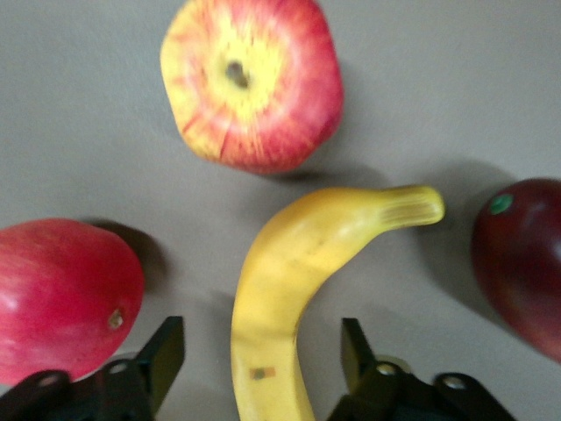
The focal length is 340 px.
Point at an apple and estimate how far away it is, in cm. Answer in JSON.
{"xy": [252, 74], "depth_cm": 11.1}
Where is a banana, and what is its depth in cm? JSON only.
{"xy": [316, 234], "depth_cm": 14.4}
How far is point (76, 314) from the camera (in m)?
0.137
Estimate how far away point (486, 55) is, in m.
0.160
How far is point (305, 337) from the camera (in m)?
0.192
